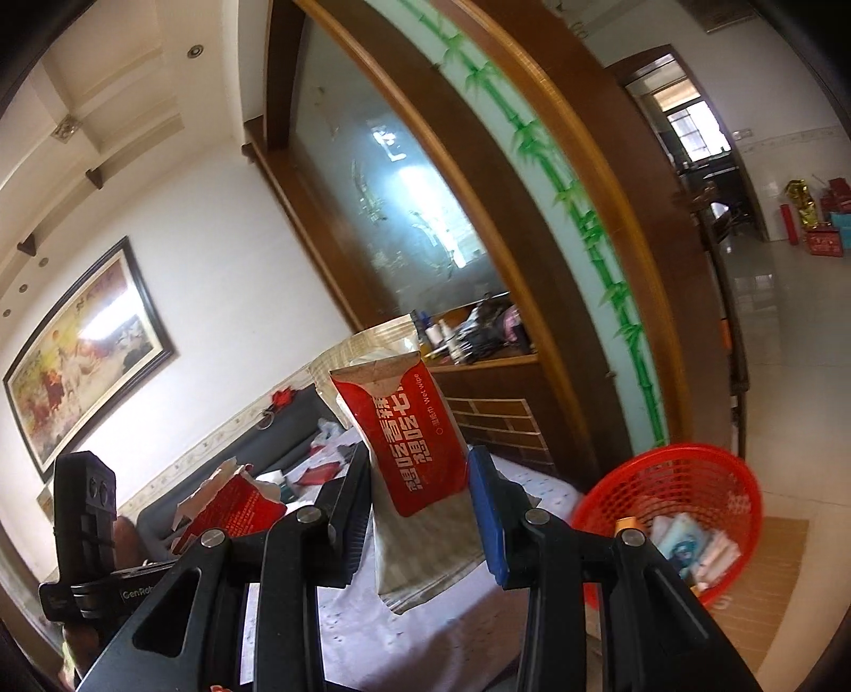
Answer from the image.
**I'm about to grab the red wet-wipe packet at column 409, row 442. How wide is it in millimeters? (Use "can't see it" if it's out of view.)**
33 mm

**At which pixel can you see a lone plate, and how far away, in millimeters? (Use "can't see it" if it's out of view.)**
can't see it

